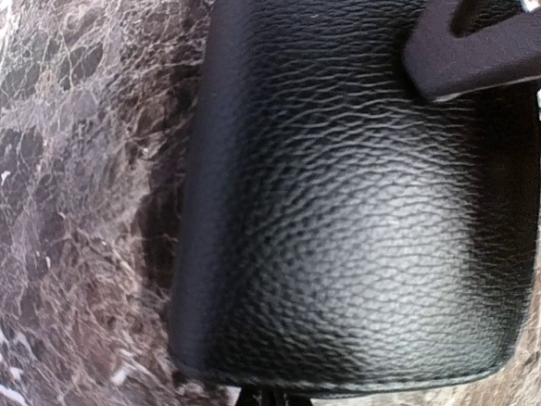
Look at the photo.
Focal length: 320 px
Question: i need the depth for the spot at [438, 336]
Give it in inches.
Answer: 2.6 in from the camera.

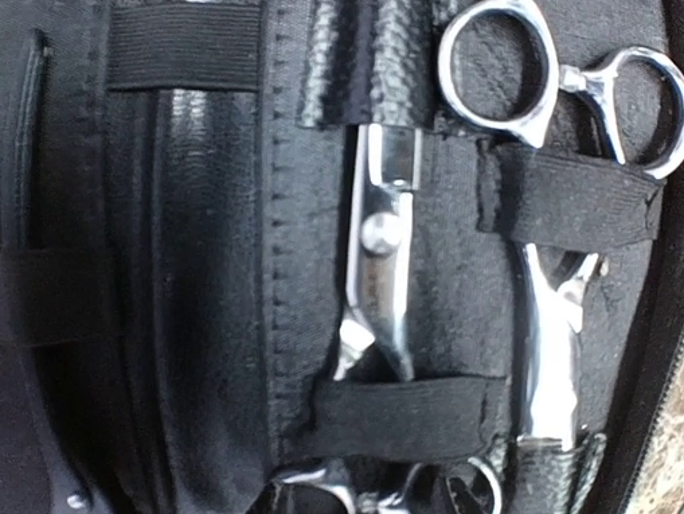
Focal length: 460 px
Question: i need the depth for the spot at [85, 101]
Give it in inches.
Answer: 3.1 in from the camera.

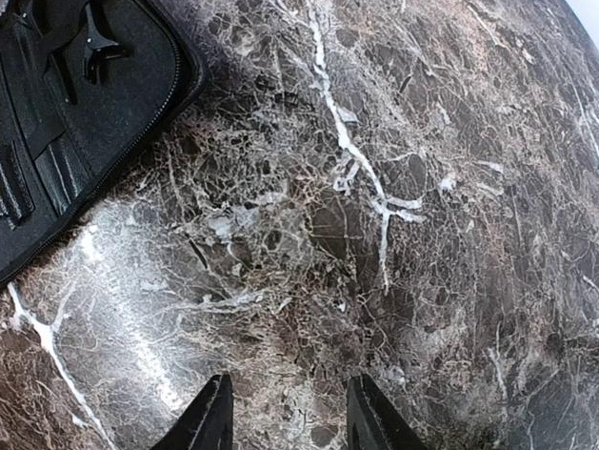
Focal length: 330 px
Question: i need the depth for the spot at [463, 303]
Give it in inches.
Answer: 7.2 in from the camera.

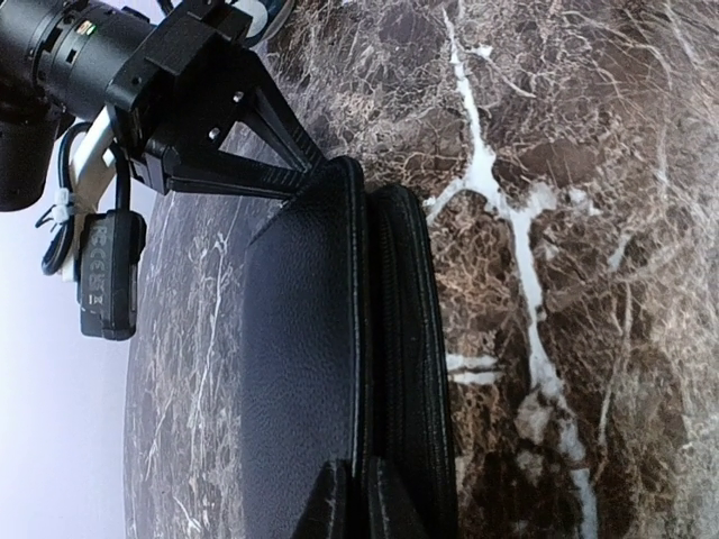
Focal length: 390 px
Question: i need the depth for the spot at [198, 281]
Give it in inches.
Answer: 12.8 in from the camera.

